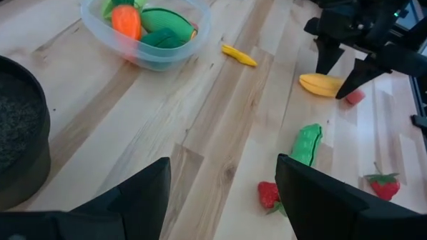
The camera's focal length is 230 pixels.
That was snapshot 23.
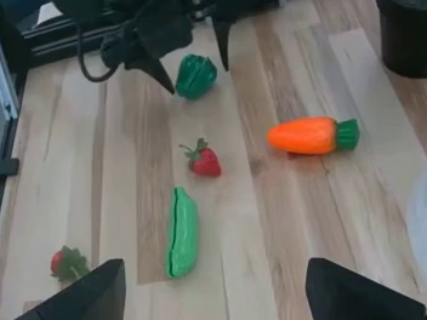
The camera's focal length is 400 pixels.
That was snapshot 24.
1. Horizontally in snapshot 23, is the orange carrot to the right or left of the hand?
left
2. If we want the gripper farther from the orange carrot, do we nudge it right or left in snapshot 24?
left
